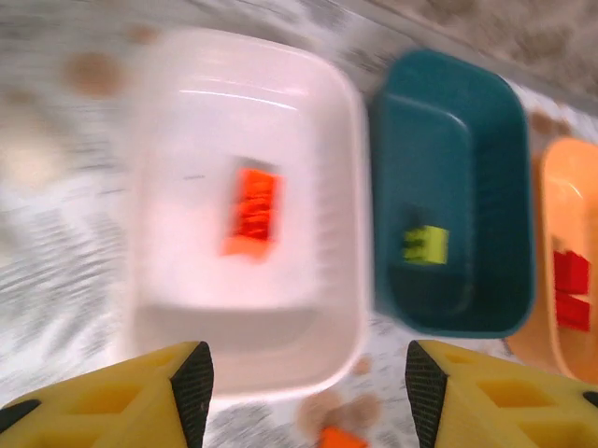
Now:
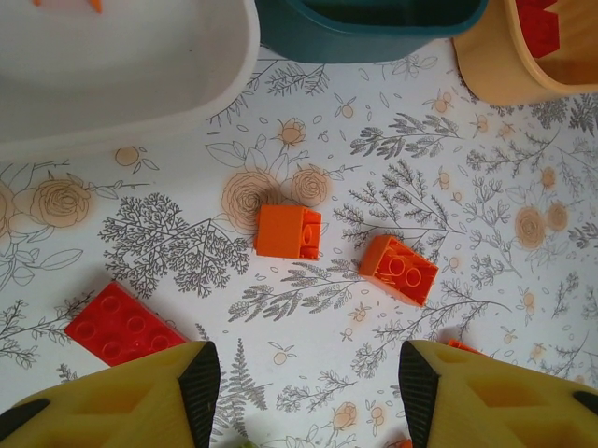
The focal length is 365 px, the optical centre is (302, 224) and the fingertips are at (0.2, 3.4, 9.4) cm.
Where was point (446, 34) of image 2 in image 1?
[495, 337]
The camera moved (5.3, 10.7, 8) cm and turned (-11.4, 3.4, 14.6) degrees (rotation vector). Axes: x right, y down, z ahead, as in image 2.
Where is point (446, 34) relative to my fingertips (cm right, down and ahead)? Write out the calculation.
In image 1: (495, 337)
Lens distortion: small
Corrected for the turn = (495, 337) rotated by (11.4, -3.4, -14.6) degrees = (475, 214)
Shift in y = 214 - 34 = 180 px
Pixels from centre = 214 - 224 = -10 px
Depth = (focal length * move down - pixels from centre * move ahead) / shift = (365 * 10.7 - (-10) * 8) / 180 = (3905.5 - (-80)) / 180 = 3985.5 / 180 = 22.1 cm
Right of the camera ≈ 8.9 cm
Down from the camera ≈ -11.6 cm
From the fingertips = (right, down, depth) - fingertips = (8.9, -11.6, 22.1) - (0.2, 3.4, 9.4) = (8.7, -15.0, 12.7) cm
Would the fingertips close on that exact spot? no
